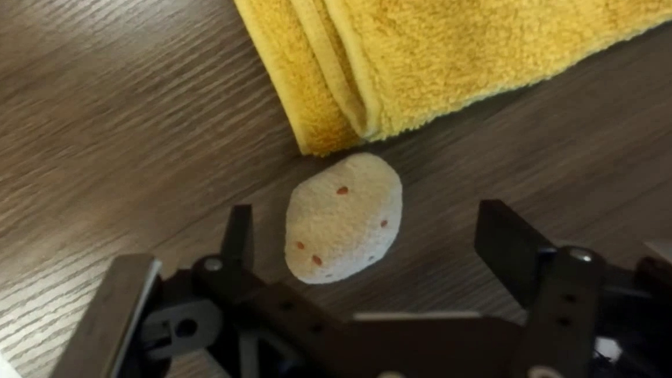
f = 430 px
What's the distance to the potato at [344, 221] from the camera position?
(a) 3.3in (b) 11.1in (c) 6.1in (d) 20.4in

(c)

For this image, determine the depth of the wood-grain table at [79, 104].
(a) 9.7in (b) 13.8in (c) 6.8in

(c)

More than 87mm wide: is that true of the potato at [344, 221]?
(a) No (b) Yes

(a)

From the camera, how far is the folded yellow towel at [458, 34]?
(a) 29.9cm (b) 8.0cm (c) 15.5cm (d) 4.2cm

(c)

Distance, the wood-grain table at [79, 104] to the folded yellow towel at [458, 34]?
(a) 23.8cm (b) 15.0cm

(b)

